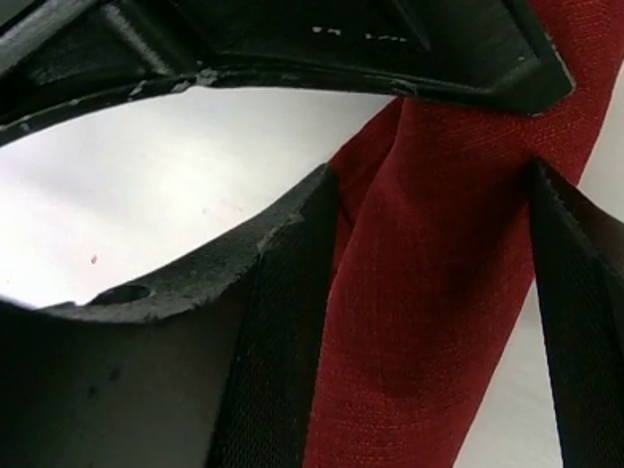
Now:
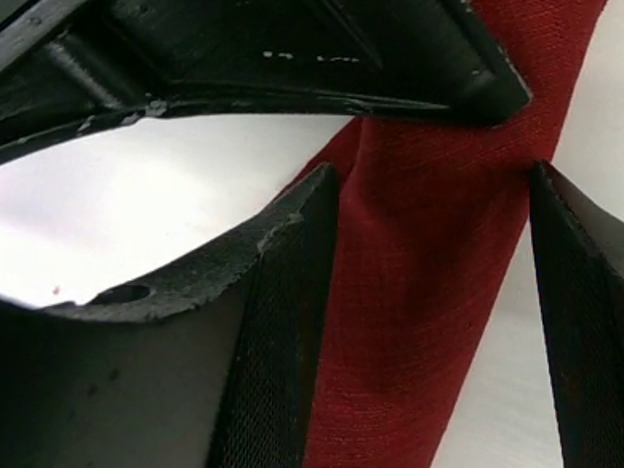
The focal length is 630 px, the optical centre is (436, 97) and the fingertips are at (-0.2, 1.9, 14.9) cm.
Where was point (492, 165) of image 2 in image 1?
[532, 154]
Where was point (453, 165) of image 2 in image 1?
[494, 152]
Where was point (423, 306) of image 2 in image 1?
[463, 290]
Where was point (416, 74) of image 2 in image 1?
[462, 57]
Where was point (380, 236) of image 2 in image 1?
[416, 222]
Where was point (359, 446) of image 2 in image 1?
[391, 434]
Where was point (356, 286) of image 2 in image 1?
[392, 271]
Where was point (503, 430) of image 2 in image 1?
[533, 427]
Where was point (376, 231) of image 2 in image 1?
[413, 217]
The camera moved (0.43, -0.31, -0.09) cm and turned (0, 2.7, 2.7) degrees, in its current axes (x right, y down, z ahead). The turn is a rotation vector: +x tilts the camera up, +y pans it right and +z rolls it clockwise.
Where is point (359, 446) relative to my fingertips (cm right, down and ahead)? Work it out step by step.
Same point in image 1: (391, 434)
Lens distortion: small
With the camera's turn undone = (391, 434) rotated by (0, -2.7, -2.7) degrees = (377, 438)
Parallax in x = 377 - 359 = 18 px
Pixels from centre = 377 - 436 = -59 px
Depth = (focal length · move right - pixels from centre · move ahead) / parallax = (630 · 0.43 - (-59) · (-0.09)) / 18 = (270.9 - 5.31) / 18 = 265.59 / 18 = 14.8 cm
Right of the camera = (x - centre x) · depth / focal length = (359 - 436) · 14.8 / 630 = -1.8 cm
Down from the camera = (y - centre y) · depth / focal length = (446 - 97) · 14.8 / 630 = 8.2 cm
Offset = (right, down, depth) - fingertips = (-1.8, 8.2, 14.8) - (-0.2, 1.9, 14.9) = (-1.6, 6.3, -0.1) cm
Between the fingers? no
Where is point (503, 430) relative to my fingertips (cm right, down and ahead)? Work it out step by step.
Same point in image 1: (533, 427)
Lens distortion: small
With the camera's turn undone = (533, 427) rotated by (0, -2.7, -2.7) degrees = (518, 421)
Parallax in x = 518 - 503 = 15 px
Pixels from centre = 518 - 436 = 82 px
Depth = (focal length · move right - pixels from centre · move ahead) / parallax = (630 · 0.43 - 82 · (-0.09)) / 15 = (270.9 - (-7.38)) / 15 = 278.28 / 15 = 18.6 cm
Right of the camera = (x - centre x) · depth / focal length = (503 - 436) · 18.6 / 630 = 2.0 cm
Down from the camera = (y - centre y) · depth / focal length = (430 - 97) · 18.6 / 630 = 9.8 cm
Offset = (right, down, depth) - fingertips = (2.0, 9.8, 18.6) - (-0.2, 1.9, 14.9) = (2.2, 7.9, 3.7) cm
Between the fingers? no
